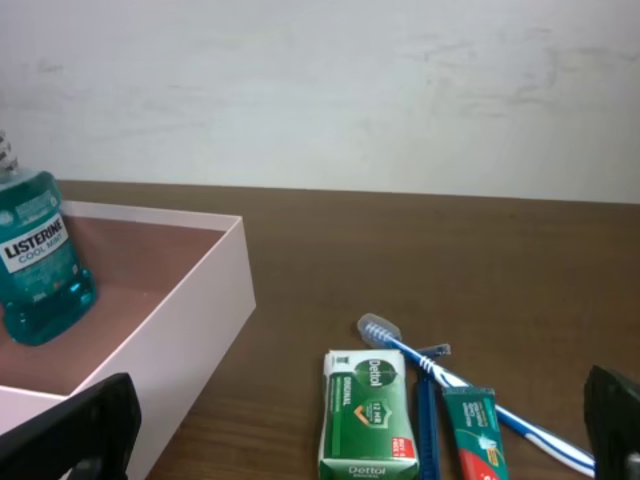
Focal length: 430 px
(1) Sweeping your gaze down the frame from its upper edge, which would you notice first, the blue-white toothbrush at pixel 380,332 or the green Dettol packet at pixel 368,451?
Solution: The blue-white toothbrush
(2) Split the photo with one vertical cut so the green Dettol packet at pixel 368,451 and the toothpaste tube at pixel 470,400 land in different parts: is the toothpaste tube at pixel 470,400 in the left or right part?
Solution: Right
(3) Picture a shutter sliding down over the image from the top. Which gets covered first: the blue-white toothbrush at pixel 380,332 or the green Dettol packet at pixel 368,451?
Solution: The blue-white toothbrush
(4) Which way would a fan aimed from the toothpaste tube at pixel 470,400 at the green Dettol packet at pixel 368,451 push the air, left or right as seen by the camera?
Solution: Left
